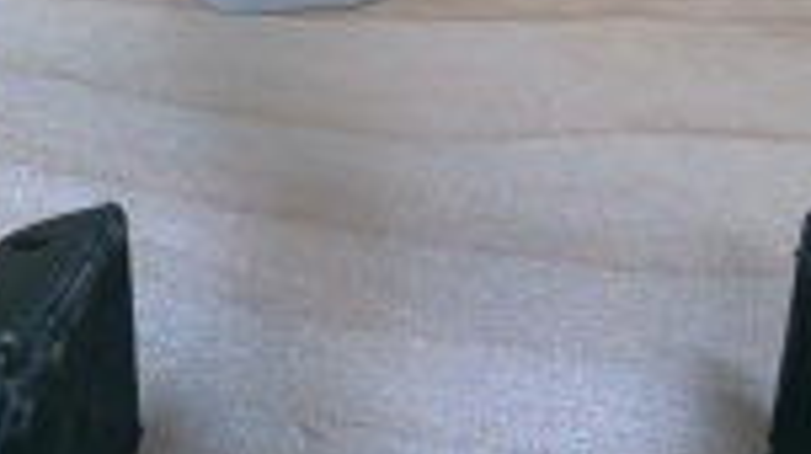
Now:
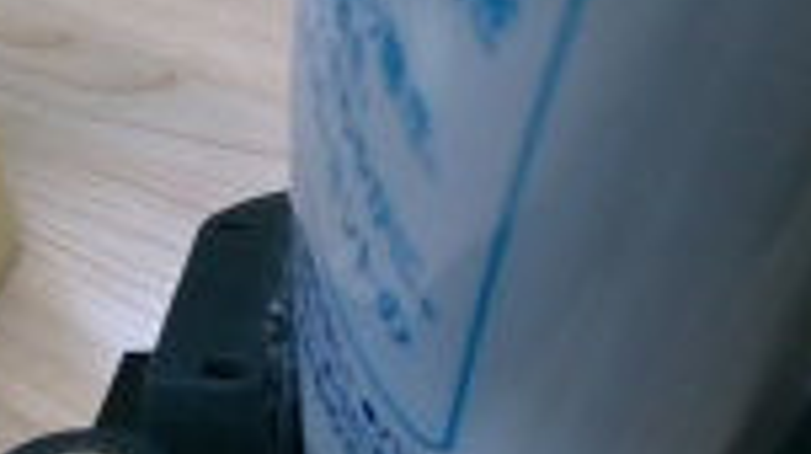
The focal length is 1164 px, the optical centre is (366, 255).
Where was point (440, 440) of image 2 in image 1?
moved
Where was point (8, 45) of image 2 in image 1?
out of view
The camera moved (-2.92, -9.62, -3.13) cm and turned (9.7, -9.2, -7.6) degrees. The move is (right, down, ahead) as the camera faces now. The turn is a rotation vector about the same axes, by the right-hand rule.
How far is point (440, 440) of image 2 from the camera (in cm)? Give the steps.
Match in image 1: it moved, so can't triangulate
Estimated depth ≈ 6.3 cm
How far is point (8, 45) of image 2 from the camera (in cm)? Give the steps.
Match in image 1: out of view, so can't triangulate
Estimated depth ≈ 29.2 cm
